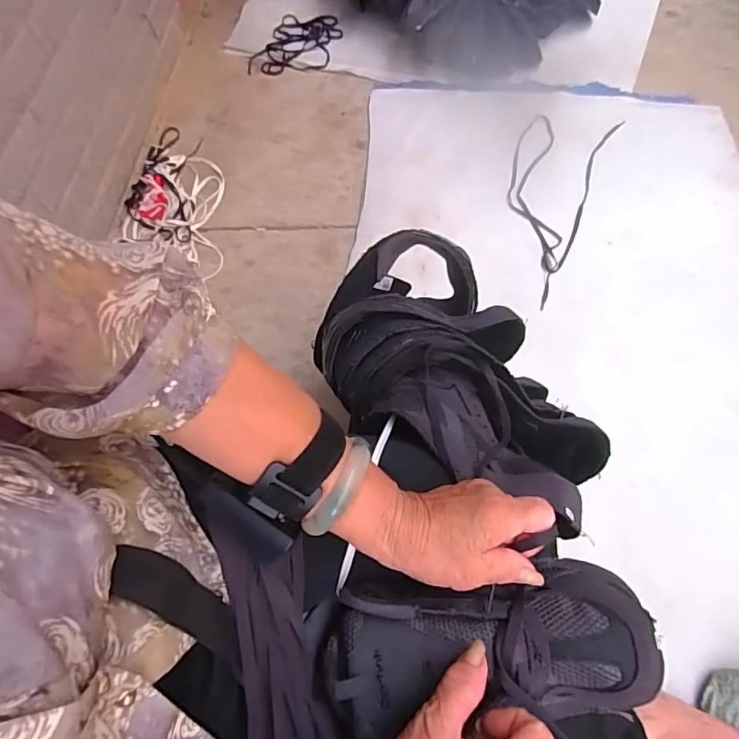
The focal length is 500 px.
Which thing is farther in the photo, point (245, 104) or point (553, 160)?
point (245, 104)

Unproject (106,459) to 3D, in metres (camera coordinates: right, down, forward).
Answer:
(-0.167, 0.057, 0.316)

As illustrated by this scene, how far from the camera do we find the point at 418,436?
0.41 m

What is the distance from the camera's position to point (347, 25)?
1263 millimetres

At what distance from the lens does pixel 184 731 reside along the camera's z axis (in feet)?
0.89

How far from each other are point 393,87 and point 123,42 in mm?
591

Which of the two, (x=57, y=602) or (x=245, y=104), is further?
(x=245, y=104)

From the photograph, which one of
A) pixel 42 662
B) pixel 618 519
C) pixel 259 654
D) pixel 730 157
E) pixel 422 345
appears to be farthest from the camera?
pixel 730 157

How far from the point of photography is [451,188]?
3.391 feet

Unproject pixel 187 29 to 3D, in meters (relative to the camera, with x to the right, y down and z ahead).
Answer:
(-0.480, -0.896, 1.323)

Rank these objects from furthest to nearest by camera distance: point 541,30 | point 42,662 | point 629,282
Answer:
1. point 541,30
2. point 629,282
3. point 42,662

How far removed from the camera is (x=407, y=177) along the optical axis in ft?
3.46

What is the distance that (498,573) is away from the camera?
31.3 cm

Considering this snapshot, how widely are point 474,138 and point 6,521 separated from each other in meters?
1.14

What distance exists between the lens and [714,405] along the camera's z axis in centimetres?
80.3

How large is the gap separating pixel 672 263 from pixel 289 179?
791 mm

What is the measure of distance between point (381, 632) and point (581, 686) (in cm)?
13.5

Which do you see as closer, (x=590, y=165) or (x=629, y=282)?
(x=629, y=282)

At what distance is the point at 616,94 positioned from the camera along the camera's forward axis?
3.721ft

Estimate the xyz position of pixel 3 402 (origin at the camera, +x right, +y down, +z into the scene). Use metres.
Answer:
(-0.172, 0.016, 0.234)

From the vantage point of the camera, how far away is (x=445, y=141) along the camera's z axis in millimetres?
1096

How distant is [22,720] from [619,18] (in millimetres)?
1598

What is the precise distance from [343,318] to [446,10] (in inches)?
37.44
